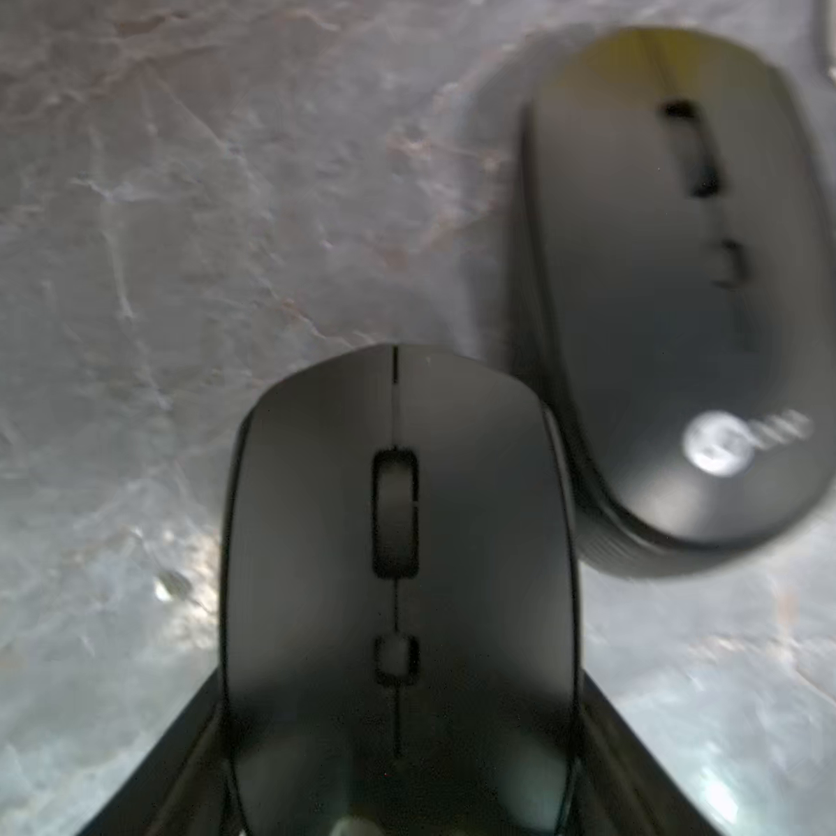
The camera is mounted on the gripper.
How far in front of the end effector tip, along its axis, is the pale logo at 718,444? Estimated 0.2 inches.
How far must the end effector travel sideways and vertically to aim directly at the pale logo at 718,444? 2.1 inches to the right and 1.9 inches up.
